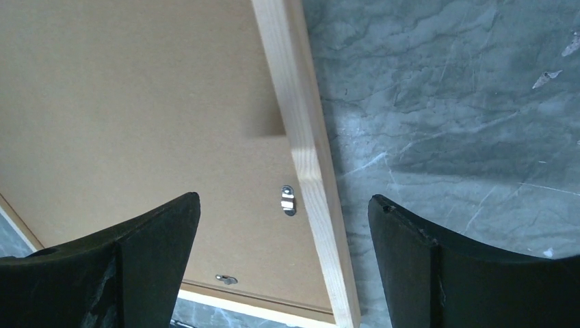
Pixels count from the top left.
Measure point 23,243 to point 117,254, straight line. (Unit: cm)
53.8 cm.
Measure point 392,33 to point 117,233, straight line. (Unit: cm)
13.2 cm.
Measure point 354,288 to point 291,196, straight line. (Unit: cm)
8.6 cm.
I'm checking: point 354,288 further than 10 cm from the camera? (yes/no)
Yes.
Which has the lower depth value, point 117,233 or point 392,33?
Point 117,233.
